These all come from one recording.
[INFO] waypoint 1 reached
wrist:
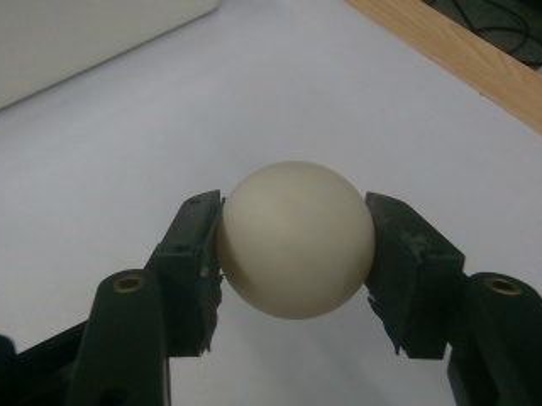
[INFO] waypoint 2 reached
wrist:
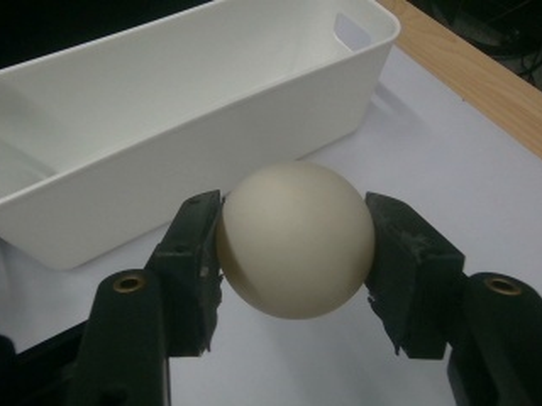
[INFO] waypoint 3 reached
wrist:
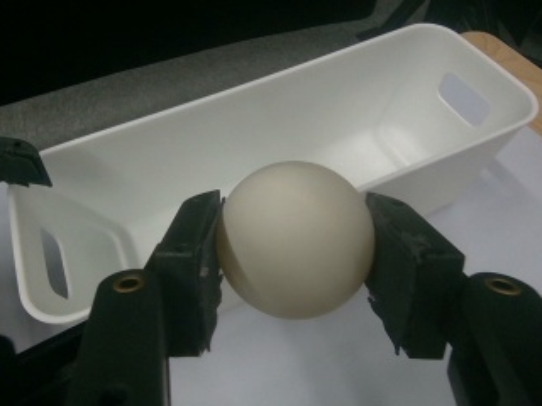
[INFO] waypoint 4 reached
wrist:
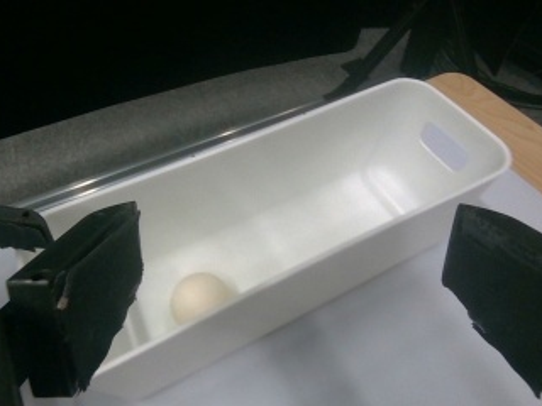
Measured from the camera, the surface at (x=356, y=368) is 24 cm away.
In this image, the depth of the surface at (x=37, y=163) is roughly 118 cm.
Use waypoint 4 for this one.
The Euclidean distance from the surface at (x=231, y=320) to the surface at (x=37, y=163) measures 126 cm.
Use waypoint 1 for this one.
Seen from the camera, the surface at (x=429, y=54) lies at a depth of 37 cm.
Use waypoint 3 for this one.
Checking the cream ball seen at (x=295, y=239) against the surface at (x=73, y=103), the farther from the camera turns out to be the surface at (x=73, y=103).
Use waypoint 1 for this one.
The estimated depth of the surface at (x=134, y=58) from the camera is 30 cm.
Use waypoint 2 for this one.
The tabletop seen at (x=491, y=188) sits 29 cm from the camera.
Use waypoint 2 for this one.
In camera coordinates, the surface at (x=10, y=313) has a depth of 23 cm.
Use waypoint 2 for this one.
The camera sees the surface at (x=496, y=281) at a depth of 7 cm.
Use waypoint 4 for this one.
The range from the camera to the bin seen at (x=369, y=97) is 26 cm.
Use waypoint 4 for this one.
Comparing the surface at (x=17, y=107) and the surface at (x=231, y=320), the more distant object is the surface at (x=17, y=107).
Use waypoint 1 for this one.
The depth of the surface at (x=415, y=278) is 7 cm.
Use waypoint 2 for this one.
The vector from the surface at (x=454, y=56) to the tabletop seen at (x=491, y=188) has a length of 19 cm.
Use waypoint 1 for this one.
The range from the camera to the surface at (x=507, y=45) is 137 cm.
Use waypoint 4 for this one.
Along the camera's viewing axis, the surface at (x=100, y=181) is 113 cm out.
